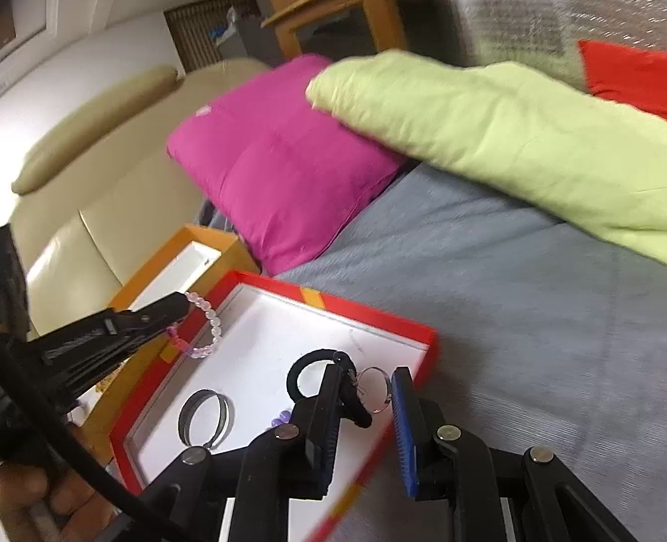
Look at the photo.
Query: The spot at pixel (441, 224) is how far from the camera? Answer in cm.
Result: About 32.4 centimetres
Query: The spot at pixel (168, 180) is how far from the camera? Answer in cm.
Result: About 51.5 centimetres
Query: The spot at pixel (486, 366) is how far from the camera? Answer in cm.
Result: About 19.4 centimetres
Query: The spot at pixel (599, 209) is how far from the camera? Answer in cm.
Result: About 21.3 centimetres
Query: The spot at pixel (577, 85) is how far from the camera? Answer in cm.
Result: About 48.8 centimetres
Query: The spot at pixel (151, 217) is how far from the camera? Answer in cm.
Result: About 48.9 centimetres
